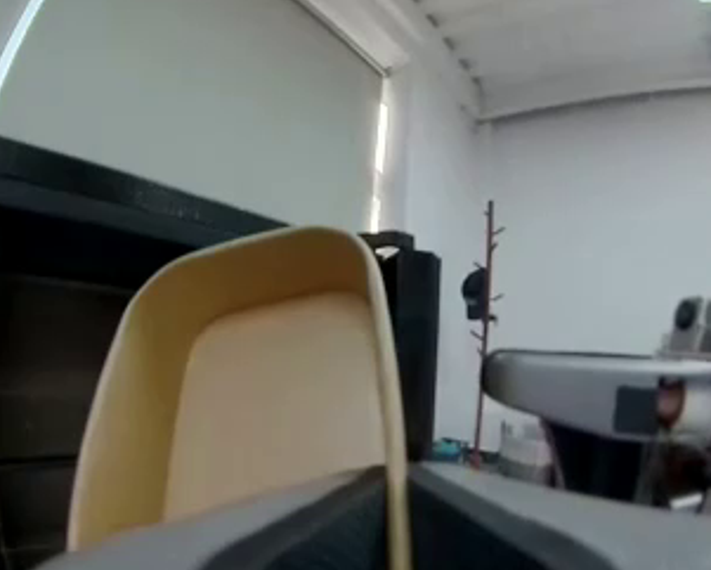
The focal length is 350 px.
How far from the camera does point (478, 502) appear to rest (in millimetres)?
65

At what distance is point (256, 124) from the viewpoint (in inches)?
58.22

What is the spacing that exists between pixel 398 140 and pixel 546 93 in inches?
57.52

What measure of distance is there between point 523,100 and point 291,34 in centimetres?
192.1

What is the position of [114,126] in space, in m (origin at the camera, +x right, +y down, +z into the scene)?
(-0.815, -0.533, 1.032)

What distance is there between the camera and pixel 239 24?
1.37 meters

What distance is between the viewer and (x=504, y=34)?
205.3cm

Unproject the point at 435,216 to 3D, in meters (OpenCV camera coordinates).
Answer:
(0.506, -0.437, 2.198)

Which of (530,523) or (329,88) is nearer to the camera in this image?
(530,523)

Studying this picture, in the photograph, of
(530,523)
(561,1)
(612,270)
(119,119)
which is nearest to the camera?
(530,523)

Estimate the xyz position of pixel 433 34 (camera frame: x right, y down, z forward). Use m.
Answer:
(0.502, -1.686, 2.078)

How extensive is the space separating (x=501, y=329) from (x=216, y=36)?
8.315 feet

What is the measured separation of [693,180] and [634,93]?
773 mm

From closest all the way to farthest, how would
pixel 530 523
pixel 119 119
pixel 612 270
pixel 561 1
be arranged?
pixel 530 523
pixel 119 119
pixel 561 1
pixel 612 270

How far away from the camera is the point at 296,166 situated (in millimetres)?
1659

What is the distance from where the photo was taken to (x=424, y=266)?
1.115 ft

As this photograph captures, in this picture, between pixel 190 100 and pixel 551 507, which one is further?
pixel 190 100

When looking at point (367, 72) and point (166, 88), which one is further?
point (367, 72)

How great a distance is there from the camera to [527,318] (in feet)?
8.04

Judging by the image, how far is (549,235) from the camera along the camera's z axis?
242.6cm

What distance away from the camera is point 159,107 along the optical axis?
3.770 feet

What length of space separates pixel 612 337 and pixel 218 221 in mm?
2637

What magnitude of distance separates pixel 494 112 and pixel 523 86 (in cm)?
32.4
